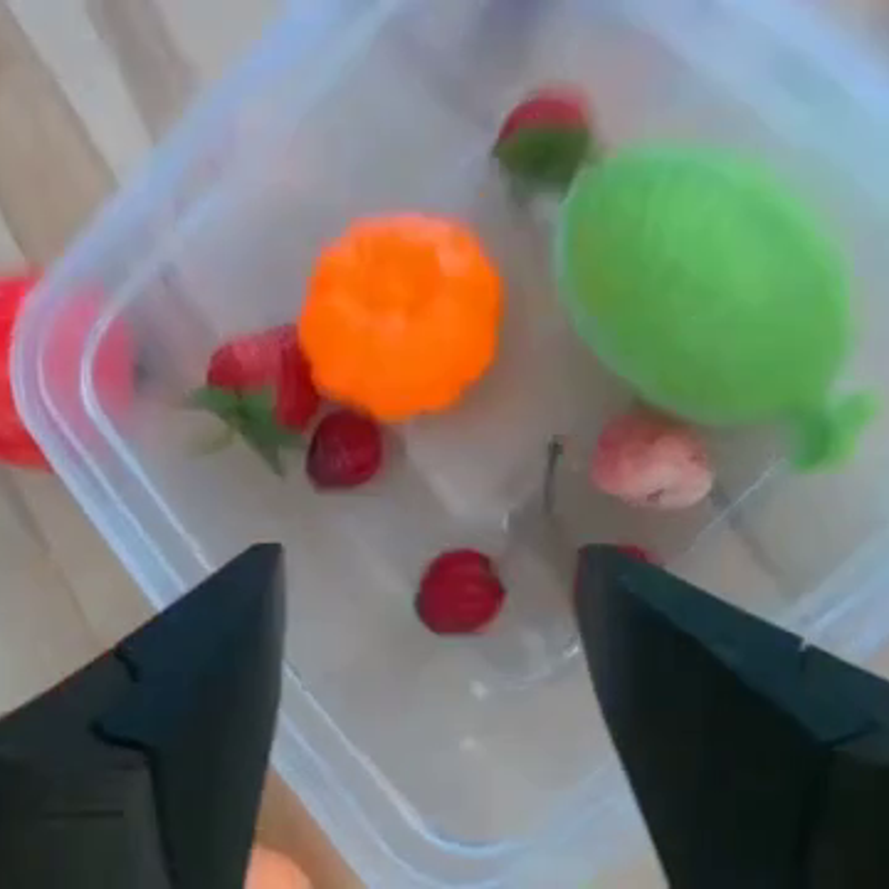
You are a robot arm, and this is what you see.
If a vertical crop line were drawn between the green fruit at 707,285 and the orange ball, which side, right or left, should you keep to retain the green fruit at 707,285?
right
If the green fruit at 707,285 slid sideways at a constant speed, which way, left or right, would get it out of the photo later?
left
